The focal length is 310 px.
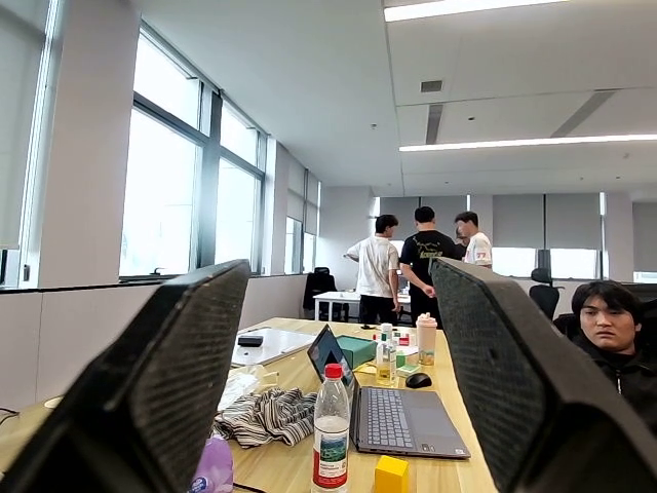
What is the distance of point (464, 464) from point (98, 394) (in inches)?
30.80

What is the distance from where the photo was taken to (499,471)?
0.224ft

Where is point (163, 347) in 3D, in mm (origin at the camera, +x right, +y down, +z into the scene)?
(-34, 18, 61)

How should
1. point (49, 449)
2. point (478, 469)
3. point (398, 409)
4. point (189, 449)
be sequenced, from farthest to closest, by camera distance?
1. point (398, 409)
2. point (478, 469)
3. point (189, 449)
4. point (49, 449)

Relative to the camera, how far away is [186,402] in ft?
0.225

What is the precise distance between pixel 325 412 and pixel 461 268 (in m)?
0.544

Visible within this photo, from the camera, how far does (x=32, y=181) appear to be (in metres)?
1.755

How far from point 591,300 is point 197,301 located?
1.337m

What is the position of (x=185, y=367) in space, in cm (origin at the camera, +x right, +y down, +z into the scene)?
(-3.3, 2.5, 6.8)

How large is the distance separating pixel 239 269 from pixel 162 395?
0.039 m

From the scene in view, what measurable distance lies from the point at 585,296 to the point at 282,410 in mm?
1071

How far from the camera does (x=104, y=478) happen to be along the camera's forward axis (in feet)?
0.169

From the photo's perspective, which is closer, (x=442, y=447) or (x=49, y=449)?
(x=49, y=449)

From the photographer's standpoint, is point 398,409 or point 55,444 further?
point 398,409

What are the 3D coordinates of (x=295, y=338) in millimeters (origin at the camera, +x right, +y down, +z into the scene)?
(-221, 442, 1624)

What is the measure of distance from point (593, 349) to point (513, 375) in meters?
1.303

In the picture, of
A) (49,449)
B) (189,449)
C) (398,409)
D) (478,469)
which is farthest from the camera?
(398,409)

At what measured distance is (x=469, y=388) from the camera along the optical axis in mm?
80

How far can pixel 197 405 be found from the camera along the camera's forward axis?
7.3cm

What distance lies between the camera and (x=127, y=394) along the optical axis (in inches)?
2.08

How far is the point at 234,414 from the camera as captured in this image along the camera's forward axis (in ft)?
2.453

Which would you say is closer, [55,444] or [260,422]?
[55,444]

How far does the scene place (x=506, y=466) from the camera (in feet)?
0.214
